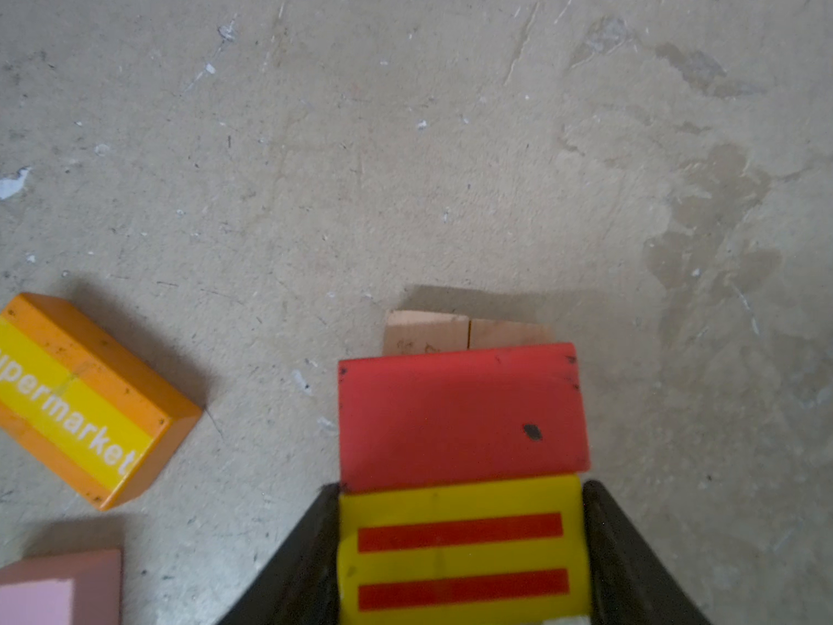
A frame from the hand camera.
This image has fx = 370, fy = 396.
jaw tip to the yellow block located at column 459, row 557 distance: 1.3 cm
